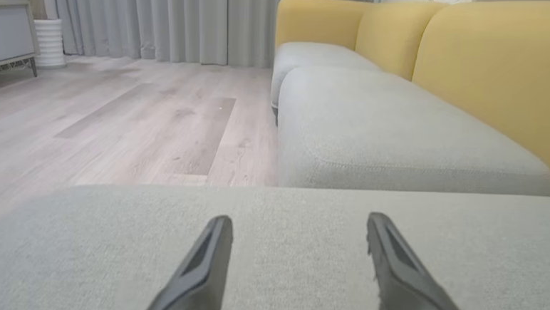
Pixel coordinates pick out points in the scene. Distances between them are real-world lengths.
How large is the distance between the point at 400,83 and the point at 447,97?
0.604 feet

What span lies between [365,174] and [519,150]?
39.9 centimetres

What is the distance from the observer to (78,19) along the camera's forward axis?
3.676 meters

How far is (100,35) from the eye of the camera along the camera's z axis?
146.93 inches

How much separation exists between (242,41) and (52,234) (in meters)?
3.624

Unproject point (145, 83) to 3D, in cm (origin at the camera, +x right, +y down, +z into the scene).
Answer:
(-96.5, -52.8, 273.7)

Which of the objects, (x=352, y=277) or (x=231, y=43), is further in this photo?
(x=231, y=43)

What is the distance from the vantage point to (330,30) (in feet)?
9.261

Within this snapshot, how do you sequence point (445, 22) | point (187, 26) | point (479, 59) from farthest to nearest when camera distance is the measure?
point (187, 26) > point (445, 22) > point (479, 59)

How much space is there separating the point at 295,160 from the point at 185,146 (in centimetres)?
96.0

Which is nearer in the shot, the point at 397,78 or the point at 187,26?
the point at 397,78

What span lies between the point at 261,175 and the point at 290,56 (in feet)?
3.105

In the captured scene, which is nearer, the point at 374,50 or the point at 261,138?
the point at 261,138

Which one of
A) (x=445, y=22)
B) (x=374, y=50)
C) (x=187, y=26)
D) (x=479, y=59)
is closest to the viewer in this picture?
(x=479, y=59)

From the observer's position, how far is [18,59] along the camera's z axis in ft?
8.226

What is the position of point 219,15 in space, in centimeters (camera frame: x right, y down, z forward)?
(-54.3, -138.1, 366.0)

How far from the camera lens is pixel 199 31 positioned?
3.719 meters

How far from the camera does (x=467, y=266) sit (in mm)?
305

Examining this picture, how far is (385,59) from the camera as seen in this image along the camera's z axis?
6.497 feet

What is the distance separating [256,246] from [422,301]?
272 millimetres

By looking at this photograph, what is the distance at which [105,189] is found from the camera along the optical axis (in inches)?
18.15

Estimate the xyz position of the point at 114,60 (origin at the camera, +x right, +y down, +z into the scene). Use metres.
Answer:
(-1.563, -0.910, 3.592)

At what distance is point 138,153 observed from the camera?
1487 millimetres
